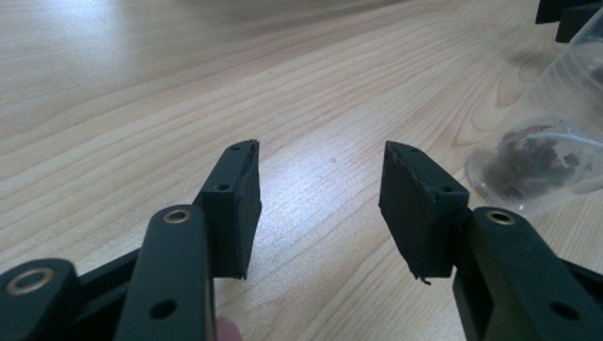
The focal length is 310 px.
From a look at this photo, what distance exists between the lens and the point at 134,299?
0.052 meters

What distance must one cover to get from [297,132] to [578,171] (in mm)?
128

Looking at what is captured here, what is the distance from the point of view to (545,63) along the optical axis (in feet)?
0.946

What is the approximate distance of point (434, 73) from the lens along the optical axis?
23.3 cm

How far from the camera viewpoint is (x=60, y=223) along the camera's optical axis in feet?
0.376

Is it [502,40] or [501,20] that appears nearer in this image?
[502,40]

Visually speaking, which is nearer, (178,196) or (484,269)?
(484,269)

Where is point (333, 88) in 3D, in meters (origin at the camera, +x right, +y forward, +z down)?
(0.020, 0.195, -0.052)

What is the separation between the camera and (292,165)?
15.3 cm

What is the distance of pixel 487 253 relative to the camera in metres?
0.062

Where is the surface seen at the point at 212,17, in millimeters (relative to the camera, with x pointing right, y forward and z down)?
(-61, 210, -105)

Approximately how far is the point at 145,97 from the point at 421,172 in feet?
0.459

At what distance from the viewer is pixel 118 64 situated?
16.6cm

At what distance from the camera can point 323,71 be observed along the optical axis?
20.3 cm

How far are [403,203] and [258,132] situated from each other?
9.2 cm

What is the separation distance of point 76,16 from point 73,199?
12.6 centimetres

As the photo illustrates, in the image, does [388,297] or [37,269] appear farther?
[388,297]

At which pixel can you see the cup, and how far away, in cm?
(543, 152), 13.9 cm
